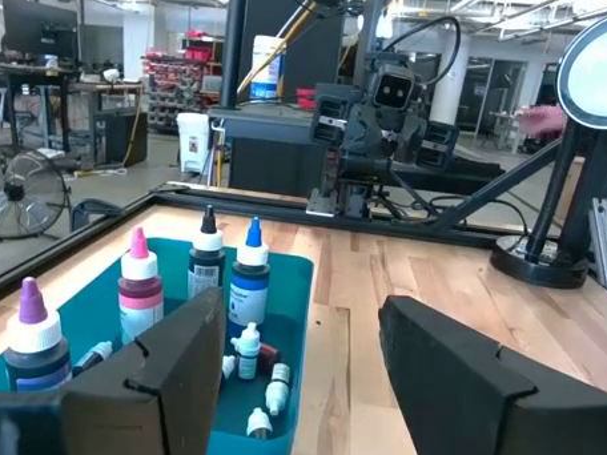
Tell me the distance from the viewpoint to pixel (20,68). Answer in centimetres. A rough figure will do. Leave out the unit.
337
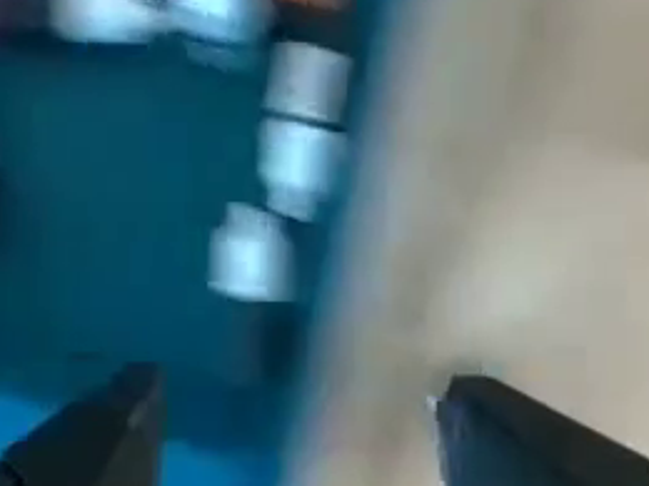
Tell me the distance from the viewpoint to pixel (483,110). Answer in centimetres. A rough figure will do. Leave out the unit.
26
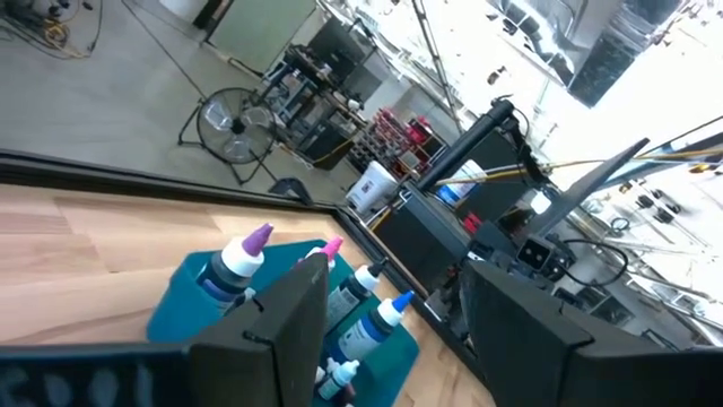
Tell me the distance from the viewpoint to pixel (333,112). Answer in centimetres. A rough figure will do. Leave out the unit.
447
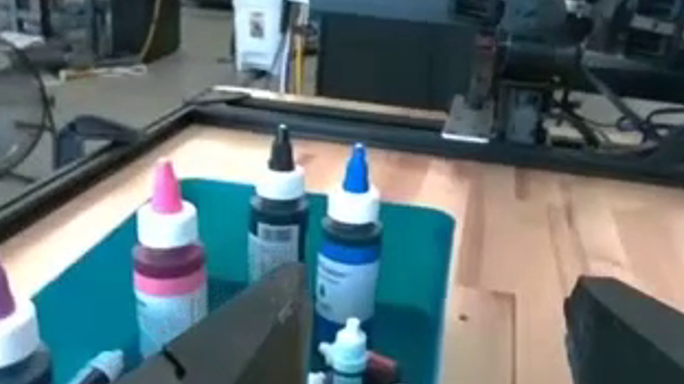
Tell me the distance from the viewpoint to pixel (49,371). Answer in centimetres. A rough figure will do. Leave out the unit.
28
